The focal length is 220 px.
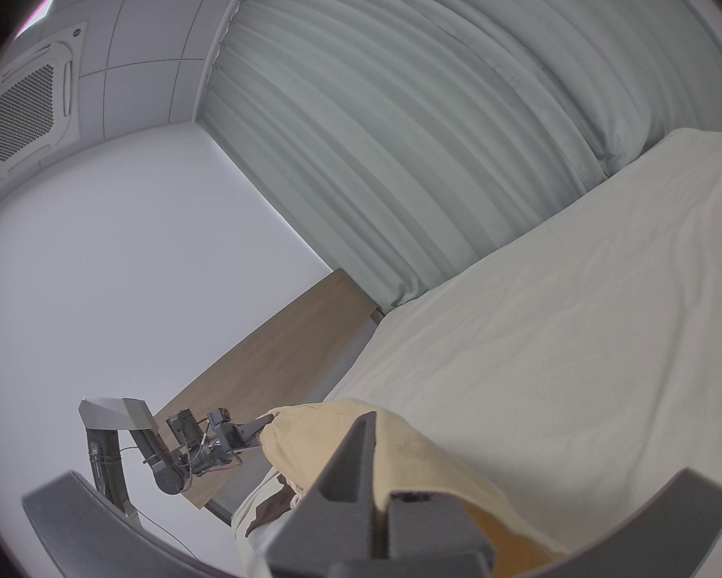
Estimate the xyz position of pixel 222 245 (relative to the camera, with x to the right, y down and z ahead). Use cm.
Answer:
(-86.7, -27.7, 127.3)

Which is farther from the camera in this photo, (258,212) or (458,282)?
(258,212)

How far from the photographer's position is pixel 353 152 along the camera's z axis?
109.6 centimetres

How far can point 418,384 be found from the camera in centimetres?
57.9

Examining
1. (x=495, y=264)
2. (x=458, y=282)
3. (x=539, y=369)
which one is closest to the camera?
(x=539, y=369)

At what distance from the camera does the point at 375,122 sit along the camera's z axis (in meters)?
0.979

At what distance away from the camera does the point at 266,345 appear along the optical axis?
3.490 ft

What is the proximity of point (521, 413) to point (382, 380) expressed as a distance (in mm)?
541

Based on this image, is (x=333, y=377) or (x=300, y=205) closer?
(x=333, y=377)

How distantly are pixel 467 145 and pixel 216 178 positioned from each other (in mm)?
1693

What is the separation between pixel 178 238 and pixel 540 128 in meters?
1.933

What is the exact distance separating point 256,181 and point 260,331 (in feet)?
3.774

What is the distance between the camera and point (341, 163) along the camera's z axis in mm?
1211

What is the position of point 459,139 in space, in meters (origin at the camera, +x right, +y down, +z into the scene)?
(0.424, -0.670, 0.833)

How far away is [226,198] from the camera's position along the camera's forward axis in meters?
1.427

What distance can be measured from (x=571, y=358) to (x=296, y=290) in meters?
1.375

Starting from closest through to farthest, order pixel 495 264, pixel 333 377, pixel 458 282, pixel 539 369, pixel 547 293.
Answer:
pixel 539 369 < pixel 547 293 < pixel 495 264 < pixel 458 282 < pixel 333 377

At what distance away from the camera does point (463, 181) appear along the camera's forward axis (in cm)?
92.8

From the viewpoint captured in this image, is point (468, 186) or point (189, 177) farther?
point (189, 177)

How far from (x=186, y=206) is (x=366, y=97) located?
4.222ft

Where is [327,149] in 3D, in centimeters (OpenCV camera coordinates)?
(-20.4, -81.8, 120.1)

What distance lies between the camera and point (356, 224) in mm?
1363

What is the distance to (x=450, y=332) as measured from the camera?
690mm
